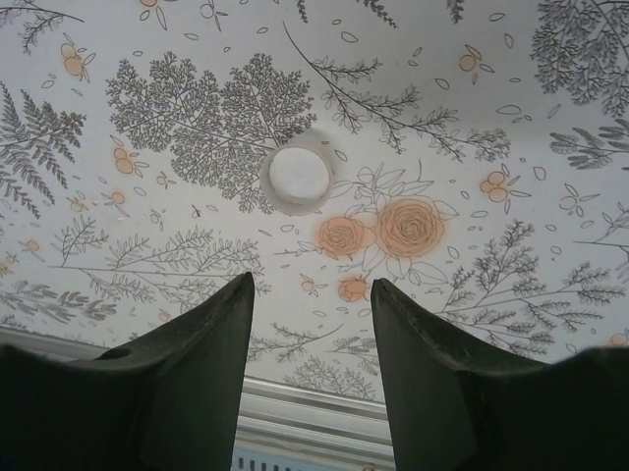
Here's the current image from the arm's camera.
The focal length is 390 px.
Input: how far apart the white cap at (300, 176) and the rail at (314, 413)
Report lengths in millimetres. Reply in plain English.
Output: The white cap at (300, 176) and the rail at (314, 413) are 204 mm apart.
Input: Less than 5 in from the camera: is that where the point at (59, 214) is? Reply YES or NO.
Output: NO.
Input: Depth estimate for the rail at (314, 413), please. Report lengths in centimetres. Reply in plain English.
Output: Looking through the camera, the rail at (314, 413) is about 31.6 cm away.
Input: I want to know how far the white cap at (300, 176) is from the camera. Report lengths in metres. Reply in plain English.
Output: From the viewpoint of this photo, the white cap at (300, 176) is 0.222 m away.
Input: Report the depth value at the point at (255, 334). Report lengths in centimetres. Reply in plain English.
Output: Looking through the camera, the point at (255, 334) is about 28.5 cm away.
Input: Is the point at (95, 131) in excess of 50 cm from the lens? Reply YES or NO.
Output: NO.
